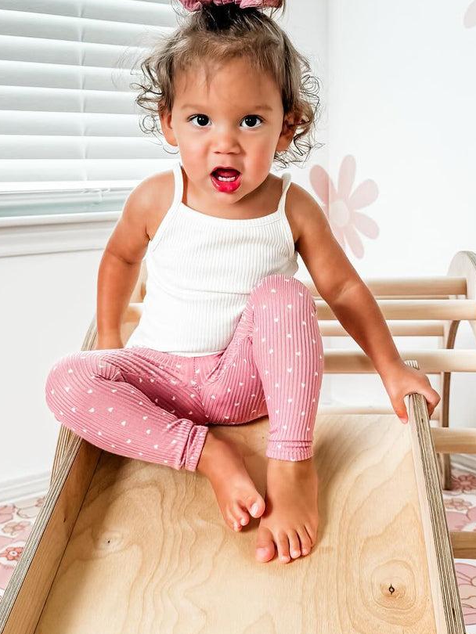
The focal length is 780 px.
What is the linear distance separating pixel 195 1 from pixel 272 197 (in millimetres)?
293

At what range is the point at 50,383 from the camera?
0.97 m

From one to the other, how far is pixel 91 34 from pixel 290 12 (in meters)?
0.59

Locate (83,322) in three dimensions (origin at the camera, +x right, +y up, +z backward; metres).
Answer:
(-0.37, -0.01, -1.88)

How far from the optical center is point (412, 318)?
1.17 m

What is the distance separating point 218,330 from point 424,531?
0.39 meters

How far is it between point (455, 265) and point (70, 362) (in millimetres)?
722

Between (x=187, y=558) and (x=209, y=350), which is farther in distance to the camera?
(x=209, y=350)

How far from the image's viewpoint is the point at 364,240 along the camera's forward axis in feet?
7.06

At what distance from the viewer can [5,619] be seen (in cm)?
73

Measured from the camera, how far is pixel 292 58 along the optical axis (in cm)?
105

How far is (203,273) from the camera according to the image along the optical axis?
109 centimetres

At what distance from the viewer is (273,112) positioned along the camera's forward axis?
39.7 inches

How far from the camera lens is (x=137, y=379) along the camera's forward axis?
1043 mm

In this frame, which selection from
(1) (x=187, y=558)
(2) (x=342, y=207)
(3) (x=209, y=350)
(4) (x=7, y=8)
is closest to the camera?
(1) (x=187, y=558)

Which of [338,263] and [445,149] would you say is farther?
[445,149]

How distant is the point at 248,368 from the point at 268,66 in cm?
40

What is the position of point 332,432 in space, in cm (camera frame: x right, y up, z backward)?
(13, -15, -107)

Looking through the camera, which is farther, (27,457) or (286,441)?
(27,457)

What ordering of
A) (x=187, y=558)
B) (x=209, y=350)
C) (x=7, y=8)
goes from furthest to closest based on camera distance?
(x=7, y=8), (x=209, y=350), (x=187, y=558)

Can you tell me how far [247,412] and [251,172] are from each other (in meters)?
0.32

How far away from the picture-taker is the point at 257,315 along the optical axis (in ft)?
3.30

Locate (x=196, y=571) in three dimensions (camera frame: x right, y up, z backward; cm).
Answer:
(-4, -27, -86)
